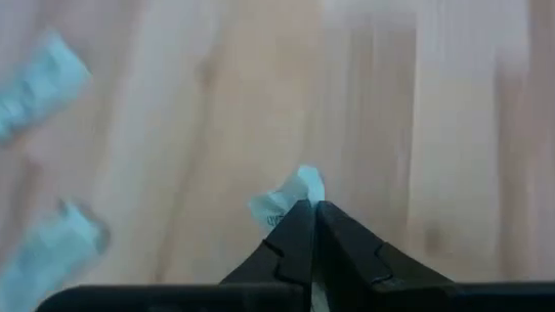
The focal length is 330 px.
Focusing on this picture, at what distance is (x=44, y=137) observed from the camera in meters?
0.162

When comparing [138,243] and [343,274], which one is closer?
[343,274]

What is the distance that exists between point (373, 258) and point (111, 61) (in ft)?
0.516

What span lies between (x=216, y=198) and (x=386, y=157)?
7.0 centimetres

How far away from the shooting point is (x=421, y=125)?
0.129 m

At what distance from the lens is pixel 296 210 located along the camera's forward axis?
0.314 feet

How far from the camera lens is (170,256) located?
13.5 centimetres

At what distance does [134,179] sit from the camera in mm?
147

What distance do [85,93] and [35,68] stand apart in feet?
0.092

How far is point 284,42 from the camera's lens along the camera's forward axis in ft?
0.494

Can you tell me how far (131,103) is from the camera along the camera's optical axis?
0.158m

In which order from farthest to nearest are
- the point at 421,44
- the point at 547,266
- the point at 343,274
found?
the point at 421,44
the point at 547,266
the point at 343,274

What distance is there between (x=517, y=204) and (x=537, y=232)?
11mm

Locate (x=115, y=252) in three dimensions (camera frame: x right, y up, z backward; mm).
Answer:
(-67, -40, -140)

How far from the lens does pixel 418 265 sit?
0.065m

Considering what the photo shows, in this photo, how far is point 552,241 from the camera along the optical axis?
0.109m

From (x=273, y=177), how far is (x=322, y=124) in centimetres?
2.9

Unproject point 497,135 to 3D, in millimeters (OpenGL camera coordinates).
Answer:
(83, 8, -122)

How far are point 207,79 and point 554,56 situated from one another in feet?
0.468

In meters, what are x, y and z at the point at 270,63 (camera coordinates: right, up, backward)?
(-0.003, 0.041, -0.149)

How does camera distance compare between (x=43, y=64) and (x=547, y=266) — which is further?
(x=43, y=64)

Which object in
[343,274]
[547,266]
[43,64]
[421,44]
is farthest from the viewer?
[43,64]

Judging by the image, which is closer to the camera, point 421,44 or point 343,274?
point 343,274
